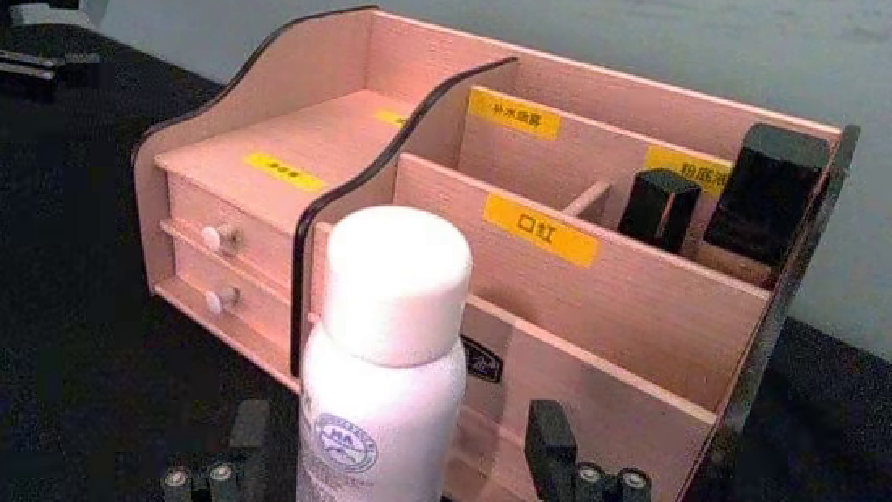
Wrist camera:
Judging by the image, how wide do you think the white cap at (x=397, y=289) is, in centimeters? ~3.2 centimeters.
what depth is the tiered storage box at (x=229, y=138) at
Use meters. ~0.347 meters.
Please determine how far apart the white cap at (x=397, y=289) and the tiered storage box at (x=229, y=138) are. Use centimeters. ~23.1 centimeters.
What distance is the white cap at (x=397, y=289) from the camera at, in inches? ~5.5 inches.
